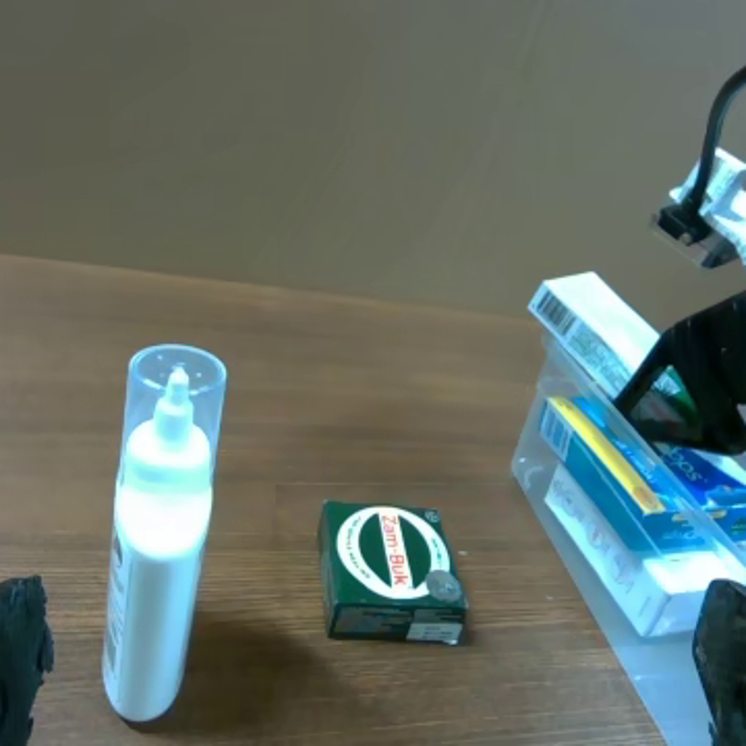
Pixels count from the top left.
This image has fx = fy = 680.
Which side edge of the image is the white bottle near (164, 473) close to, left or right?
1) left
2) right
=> 1)
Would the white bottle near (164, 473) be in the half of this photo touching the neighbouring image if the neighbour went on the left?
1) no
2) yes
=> 2)
